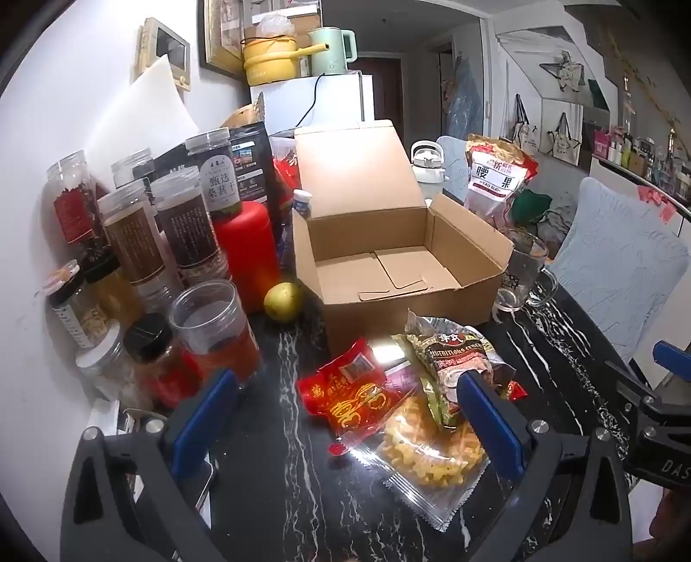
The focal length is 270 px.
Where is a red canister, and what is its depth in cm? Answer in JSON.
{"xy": [245, 237], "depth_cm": 32.2}
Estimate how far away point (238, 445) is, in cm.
23.0
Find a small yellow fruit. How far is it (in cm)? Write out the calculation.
Pixel: (281, 301)
Endpoints: (283, 282), (283, 322)
Size in pixels = 322 - 282 = 40 px
Real size ≈ 5.5 cm
Depth = focal length * real size / size in pixels = 270 * 5.5 / 40 = 37.1 cm
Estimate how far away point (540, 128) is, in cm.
149.5
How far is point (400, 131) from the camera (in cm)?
336.9
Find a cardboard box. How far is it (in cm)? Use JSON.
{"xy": [375, 254], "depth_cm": 50.6}
